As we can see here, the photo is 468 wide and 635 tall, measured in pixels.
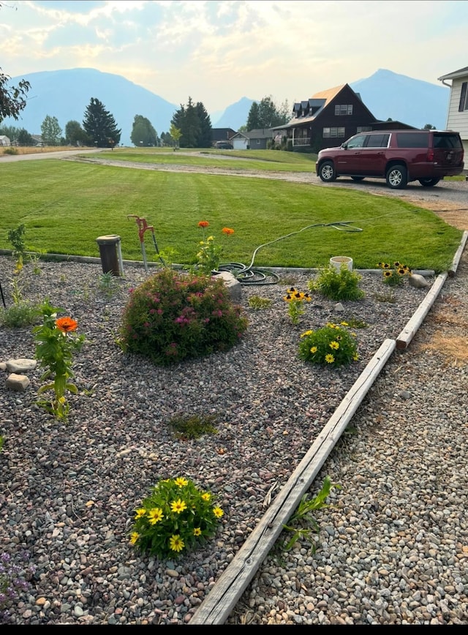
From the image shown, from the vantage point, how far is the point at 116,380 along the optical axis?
150 inches

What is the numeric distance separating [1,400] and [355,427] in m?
2.67

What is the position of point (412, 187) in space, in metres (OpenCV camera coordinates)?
(5.90, -4.29, 15.06)

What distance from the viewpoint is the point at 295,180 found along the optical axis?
18234 mm

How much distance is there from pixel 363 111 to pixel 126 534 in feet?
172

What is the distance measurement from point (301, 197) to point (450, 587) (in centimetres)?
1212

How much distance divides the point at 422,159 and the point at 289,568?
46.5 ft

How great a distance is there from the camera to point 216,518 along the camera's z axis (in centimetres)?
246

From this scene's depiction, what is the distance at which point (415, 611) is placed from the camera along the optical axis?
6.76 feet

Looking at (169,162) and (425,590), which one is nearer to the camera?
(425,590)

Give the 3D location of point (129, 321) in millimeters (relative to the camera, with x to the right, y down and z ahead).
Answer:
(-943, 36, 4102)

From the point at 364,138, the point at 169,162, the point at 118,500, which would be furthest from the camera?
the point at 169,162

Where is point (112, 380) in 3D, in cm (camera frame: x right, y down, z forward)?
(-102, 53, 381)

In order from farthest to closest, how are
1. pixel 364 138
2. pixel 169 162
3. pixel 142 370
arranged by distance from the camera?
1. pixel 169 162
2. pixel 364 138
3. pixel 142 370

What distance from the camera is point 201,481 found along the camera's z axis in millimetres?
2760

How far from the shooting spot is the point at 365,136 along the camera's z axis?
590 inches

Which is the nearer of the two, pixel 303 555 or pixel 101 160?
pixel 303 555

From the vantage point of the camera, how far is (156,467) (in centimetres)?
286

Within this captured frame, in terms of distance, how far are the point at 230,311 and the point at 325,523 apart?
2251 millimetres

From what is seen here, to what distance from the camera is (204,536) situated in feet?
7.75

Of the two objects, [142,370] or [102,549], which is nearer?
[102,549]

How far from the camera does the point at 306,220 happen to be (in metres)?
10.2

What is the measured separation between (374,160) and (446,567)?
1460 cm
